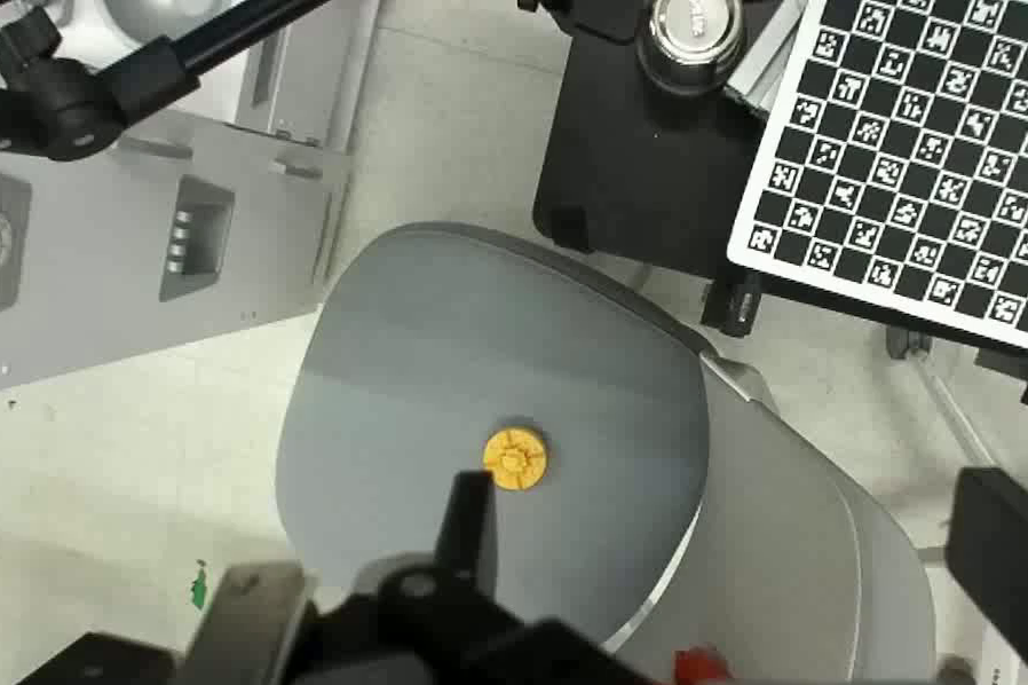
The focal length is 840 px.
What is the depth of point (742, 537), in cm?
73.6
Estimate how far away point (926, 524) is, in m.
1.418
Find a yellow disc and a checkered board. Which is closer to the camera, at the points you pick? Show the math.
Yellow disc: pixel (516, 457), depth ≈ 96.9 cm
Checkered board: pixel (1015, 183), depth ≈ 55.7 cm
Compare the depths: 55.7 < 96.9
Closer to the camera: checkered board
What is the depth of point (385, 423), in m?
0.995
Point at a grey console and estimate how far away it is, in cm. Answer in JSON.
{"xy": [77, 264], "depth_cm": 79.7}
